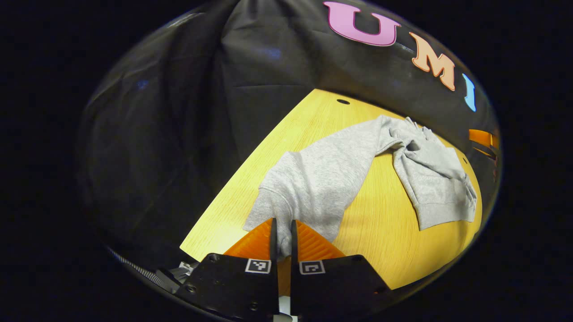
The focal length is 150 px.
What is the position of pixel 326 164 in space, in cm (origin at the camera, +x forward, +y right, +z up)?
(20.7, 5.9, -0.1)

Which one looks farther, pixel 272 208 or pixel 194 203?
pixel 194 203

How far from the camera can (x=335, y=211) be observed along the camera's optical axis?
15.2cm

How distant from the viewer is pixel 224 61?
405 millimetres

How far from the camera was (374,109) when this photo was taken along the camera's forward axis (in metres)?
0.476

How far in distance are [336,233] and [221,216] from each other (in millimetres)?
138

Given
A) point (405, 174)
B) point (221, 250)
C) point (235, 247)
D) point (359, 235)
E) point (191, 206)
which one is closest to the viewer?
point (235, 247)

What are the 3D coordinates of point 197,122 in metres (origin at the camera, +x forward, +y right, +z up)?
(0.420, -0.315, 0.166)

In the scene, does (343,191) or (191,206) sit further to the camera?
(191,206)

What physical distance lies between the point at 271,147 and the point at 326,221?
0.172 m

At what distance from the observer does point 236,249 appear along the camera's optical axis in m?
0.080

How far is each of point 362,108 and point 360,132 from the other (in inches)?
10.58

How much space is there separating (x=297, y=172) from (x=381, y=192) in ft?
0.475

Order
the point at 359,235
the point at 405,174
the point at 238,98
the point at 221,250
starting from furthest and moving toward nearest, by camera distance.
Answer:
the point at 238,98 > the point at 405,174 > the point at 359,235 > the point at 221,250

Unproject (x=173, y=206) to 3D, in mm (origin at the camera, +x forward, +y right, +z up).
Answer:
(356, -388, -167)

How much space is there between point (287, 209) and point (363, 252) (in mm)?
116

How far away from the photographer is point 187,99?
33.0 centimetres

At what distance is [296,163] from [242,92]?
1.756 ft

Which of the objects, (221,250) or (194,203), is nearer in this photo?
(221,250)

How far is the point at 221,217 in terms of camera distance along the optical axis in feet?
0.500

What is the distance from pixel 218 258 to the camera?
0.200ft

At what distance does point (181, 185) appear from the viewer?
0.397 m

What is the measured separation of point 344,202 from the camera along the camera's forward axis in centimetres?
16.2
